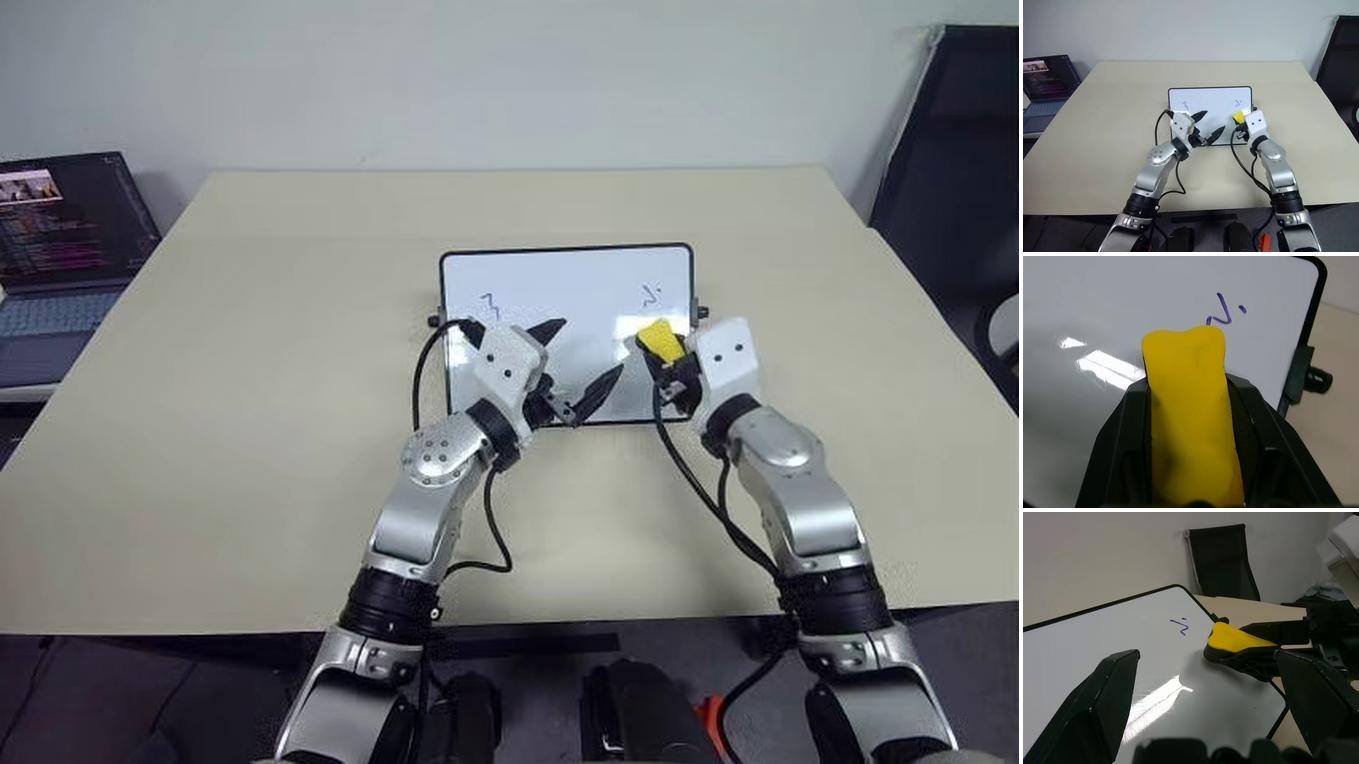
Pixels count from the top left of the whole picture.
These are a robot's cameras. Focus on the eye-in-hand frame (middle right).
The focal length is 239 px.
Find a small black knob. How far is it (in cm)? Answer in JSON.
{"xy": [1317, 379], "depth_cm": 13.5}
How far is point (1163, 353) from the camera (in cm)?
9.8
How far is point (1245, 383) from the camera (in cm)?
9.1
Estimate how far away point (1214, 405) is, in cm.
8.7
